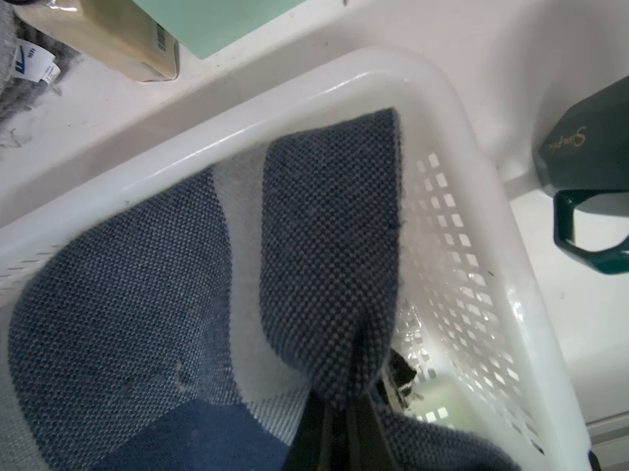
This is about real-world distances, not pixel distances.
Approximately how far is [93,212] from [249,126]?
0.296 ft

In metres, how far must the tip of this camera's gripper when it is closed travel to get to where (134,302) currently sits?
0.092

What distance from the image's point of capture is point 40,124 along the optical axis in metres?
0.256

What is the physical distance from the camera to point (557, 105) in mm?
192

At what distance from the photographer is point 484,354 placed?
0.153m

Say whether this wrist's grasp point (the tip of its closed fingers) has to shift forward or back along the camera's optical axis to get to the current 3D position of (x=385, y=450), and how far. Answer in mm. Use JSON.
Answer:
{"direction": "back", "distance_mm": 37}

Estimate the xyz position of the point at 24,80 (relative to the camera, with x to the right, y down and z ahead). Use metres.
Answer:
(-0.234, -0.118, 0.233)

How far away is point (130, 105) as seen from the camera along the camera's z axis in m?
0.241

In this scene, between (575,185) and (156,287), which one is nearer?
(156,287)

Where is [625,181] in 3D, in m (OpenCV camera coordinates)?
(0.159, -0.026, 0.122)

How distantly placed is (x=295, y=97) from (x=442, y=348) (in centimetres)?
21.1

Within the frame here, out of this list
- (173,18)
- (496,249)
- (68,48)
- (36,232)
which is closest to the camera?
(496,249)

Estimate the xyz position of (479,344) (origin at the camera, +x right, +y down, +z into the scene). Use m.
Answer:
(0.102, 0.063, 0.155)

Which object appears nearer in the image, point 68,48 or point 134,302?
point 134,302

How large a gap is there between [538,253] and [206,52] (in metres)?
0.315

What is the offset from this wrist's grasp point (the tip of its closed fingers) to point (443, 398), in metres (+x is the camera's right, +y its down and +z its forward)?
(0.101, 0.079, 0.120)

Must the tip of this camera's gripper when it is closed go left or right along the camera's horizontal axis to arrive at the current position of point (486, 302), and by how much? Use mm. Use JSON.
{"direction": "right", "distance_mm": 81}

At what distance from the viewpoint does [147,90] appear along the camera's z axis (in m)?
0.238

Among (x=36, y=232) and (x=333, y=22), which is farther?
(x=333, y=22)

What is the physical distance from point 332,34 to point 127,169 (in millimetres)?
178

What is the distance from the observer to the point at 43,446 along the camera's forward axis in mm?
113

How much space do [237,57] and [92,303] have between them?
0.647 feet

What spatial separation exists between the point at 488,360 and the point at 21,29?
0.390 metres

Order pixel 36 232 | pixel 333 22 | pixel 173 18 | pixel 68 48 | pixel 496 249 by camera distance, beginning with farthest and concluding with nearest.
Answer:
pixel 68 48 → pixel 333 22 → pixel 173 18 → pixel 36 232 → pixel 496 249

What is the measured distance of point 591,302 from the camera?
20.4 centimetres

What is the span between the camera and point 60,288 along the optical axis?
12.2 centimetres

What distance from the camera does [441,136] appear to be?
0.114 meters
